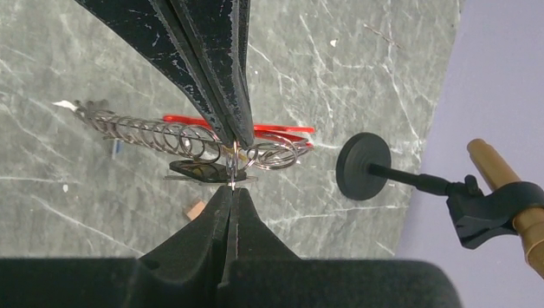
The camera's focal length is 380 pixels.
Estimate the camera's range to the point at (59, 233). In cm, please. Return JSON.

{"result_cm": 38.8}

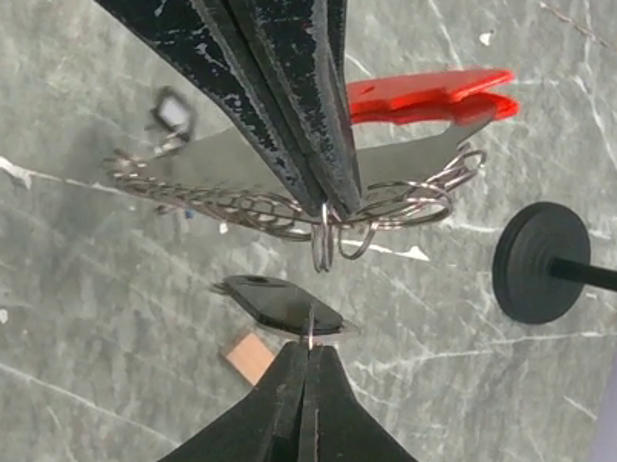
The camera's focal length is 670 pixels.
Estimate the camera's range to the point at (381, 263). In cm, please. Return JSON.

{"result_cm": 51.1}

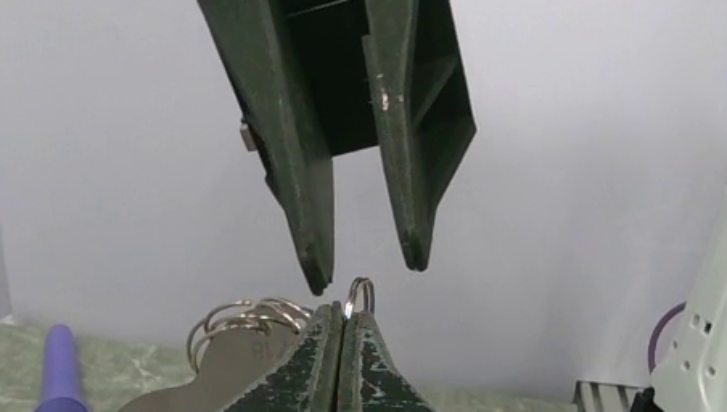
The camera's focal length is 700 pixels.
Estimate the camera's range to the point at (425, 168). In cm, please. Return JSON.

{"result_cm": 19.4}

